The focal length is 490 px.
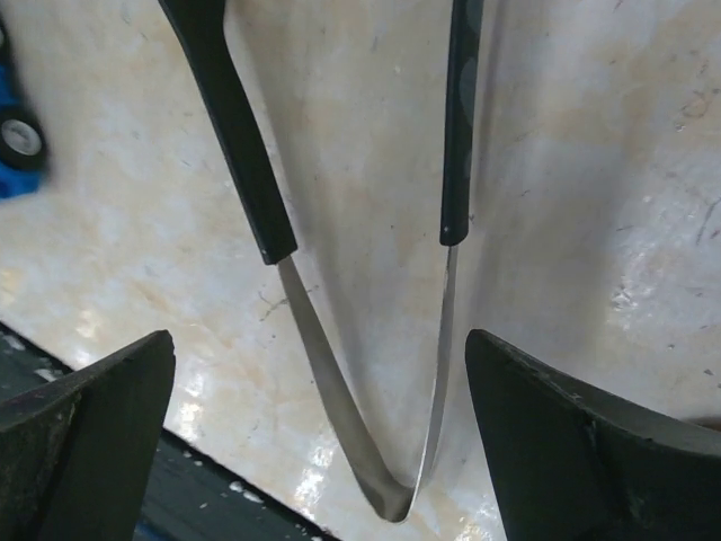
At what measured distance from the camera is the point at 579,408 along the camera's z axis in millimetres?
92

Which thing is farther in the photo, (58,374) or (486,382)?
(58,374)

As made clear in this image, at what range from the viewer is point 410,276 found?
0.178 m

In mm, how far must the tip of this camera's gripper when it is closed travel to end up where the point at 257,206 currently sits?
52

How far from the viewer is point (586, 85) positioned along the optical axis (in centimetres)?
14.6

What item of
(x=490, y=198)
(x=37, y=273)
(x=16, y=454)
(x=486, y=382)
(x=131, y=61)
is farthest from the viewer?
(x=37, y=273)

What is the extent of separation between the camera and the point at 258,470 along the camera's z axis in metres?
0.225

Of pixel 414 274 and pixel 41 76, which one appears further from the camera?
pixel 41 76

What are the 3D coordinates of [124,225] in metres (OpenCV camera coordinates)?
(-0.108, -0.020, 0.217)

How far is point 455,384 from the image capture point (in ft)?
0.600

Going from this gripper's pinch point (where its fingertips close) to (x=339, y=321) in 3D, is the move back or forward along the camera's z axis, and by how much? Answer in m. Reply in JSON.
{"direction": "forward", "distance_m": 0.044}

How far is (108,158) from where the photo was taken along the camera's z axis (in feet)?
0.690

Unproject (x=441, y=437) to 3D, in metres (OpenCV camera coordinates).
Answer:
(0.031, 0.065, 0.190)

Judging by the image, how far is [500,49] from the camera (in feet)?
0.497

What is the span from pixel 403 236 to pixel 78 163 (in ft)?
0.512

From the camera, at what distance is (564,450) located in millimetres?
90

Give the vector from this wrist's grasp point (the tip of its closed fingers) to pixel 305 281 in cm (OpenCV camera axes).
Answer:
(-0.9, -1.7, 4.4)

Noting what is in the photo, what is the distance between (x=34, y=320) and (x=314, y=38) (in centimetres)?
21.2

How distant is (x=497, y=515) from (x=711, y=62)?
166mm

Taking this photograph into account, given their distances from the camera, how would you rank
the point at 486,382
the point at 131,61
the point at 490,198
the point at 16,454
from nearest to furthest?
the point at 16,454 → the point at 486,382 → the point at 490,198 → the point at 131,61

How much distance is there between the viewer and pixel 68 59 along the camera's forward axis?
0.672ft

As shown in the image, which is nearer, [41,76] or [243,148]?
[243,148]

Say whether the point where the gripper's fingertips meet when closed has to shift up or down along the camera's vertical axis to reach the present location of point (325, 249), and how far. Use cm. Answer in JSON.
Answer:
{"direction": "up", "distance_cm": 2.9}

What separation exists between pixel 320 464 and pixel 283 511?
0.118 feet

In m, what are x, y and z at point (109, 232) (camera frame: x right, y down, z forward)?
(-0.117, -0.018, 0.220)

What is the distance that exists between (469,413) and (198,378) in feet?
0.402

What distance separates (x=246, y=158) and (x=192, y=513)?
187mm
